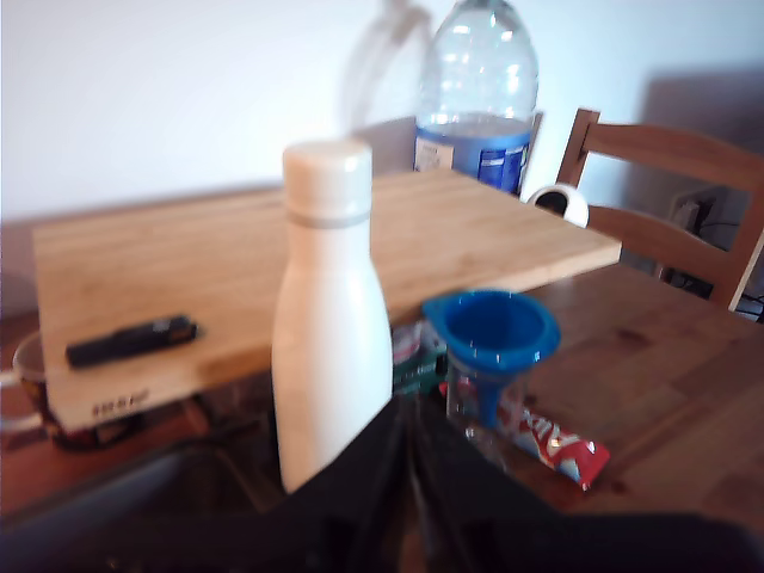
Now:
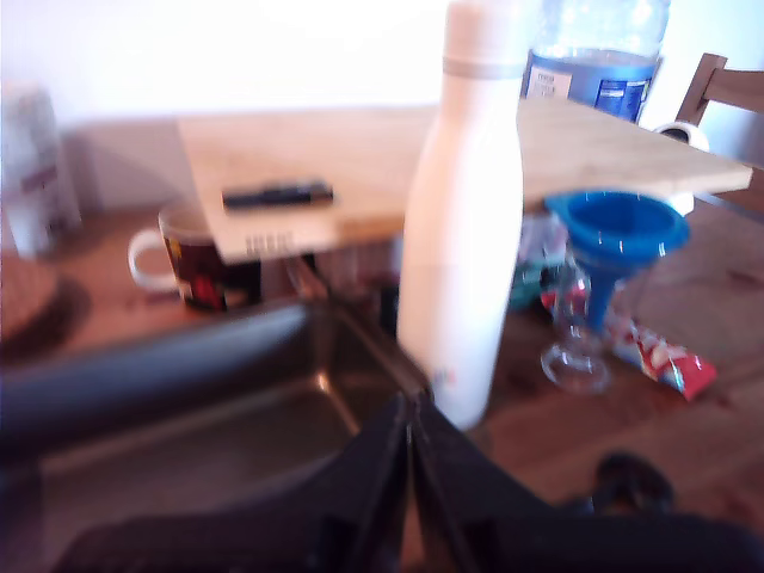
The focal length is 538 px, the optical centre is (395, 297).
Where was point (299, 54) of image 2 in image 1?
[172, 146]
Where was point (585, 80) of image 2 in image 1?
[466, 152]
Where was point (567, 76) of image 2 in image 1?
[449, 148]
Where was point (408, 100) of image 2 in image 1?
hidden
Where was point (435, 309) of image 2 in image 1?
[312, 454]
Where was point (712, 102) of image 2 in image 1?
[590, 153]
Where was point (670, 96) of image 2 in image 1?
[551, 150]
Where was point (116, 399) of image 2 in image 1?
out of view
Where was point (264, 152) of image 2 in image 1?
[128, 271]
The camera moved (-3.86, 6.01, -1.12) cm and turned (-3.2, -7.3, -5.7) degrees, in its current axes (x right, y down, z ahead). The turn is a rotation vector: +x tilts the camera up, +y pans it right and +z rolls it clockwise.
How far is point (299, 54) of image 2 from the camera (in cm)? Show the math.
In image 1: (172, 146)
Lens distortion: small
Corrected for the turn = (172, 146) rotated by (3.2, 7.3, 5.7) degrees = (262, 102)
Parallax in y = 102 - 54 = 48 px
Pixels from centre = 102 - 297 = -195 px
Depth = (focal length * move down - pixels from centre * move ahead) / parallax = (538 * 6.01 - (-195) * (-1.12)) / 48 = (3233.38 - 218.4) / 48 = 3014.98 / 48 = 62.8 cm
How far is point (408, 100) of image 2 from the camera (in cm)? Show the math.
In image 1: hidden, so can't triangulate
Estimated depth ~ 71.0 cm
